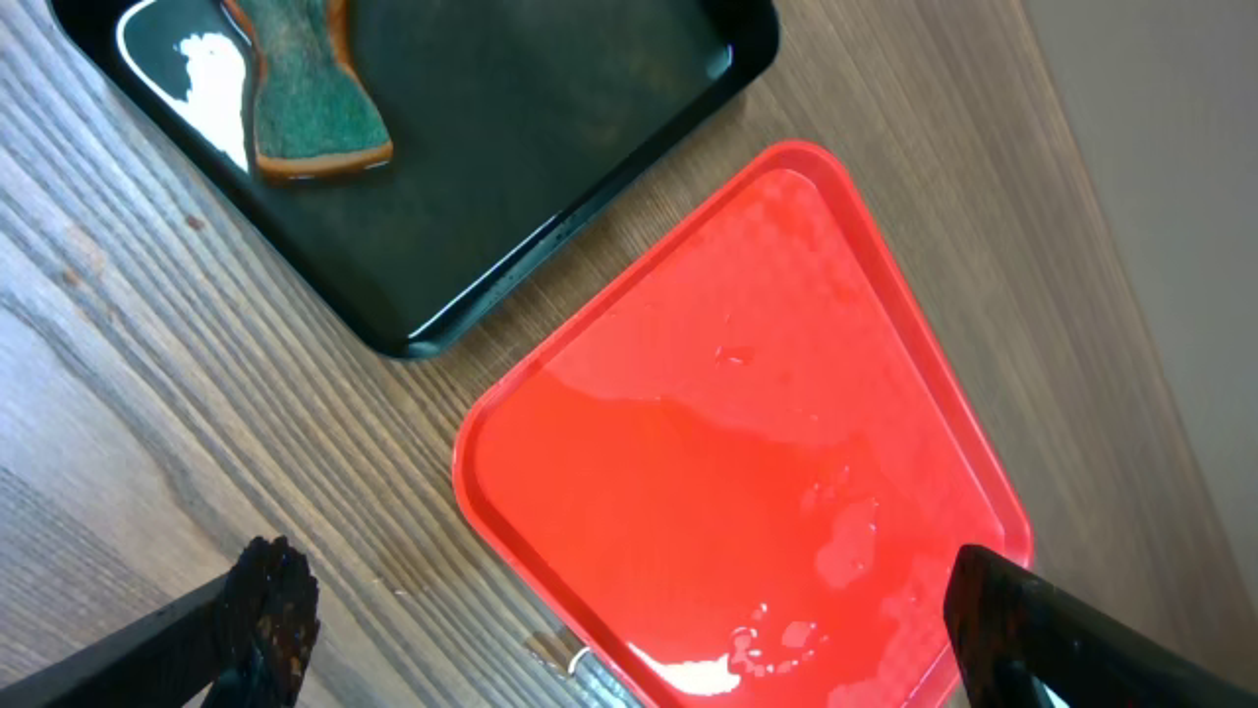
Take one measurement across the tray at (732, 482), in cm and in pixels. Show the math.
True size ≈ 30.0 cm
Edges: (595, 649), (940, 351)
Size in the image = sqrt((940 - 595)^2 + (649 - 351)^2) = 456 px
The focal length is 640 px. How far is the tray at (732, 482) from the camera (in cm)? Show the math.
Distance from the camera = focal length * true size / size in the image = 640 * 30.0 / 456 = 42.1 cm
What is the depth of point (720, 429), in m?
0.383
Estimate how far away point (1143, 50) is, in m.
0.436
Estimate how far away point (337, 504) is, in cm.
29.8
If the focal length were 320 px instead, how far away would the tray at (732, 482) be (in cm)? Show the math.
Distance from the camera = focal length * true size / size in the image = 320 * 30.0 / 456 = 21.1 cm
